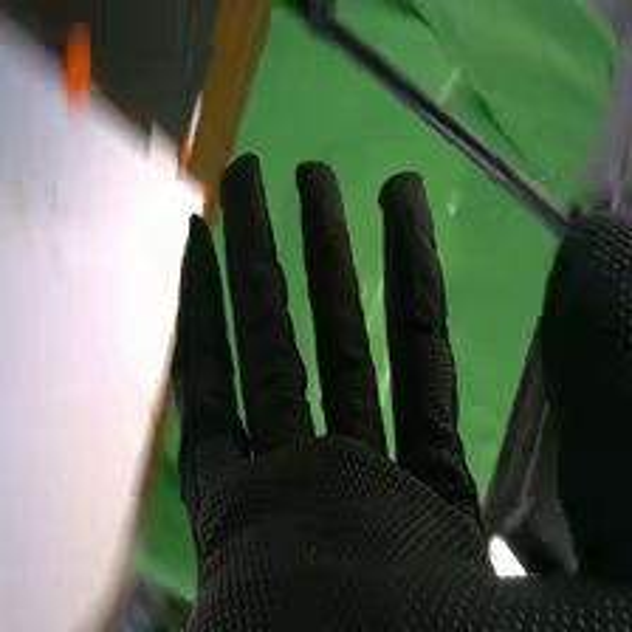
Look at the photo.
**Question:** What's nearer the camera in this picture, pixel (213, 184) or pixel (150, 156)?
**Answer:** pixel (150, 156)

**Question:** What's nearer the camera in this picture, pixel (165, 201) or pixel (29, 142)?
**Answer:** pixel (29, 142)

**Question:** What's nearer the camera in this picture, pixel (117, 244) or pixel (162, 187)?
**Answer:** pixel (117, 244)

